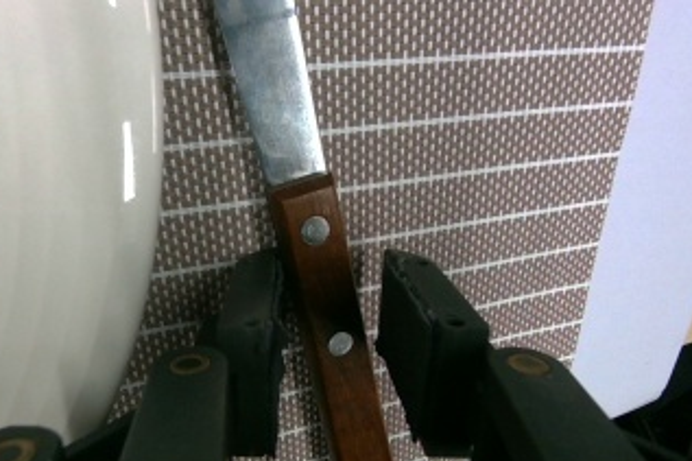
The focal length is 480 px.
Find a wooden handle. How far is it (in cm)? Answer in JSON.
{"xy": [304, 199], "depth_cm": 7.9}
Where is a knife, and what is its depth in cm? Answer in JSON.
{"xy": [260, 27], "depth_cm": 7.3}
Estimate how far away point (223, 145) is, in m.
0.093
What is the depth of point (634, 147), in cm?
12.6
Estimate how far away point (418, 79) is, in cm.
10.0
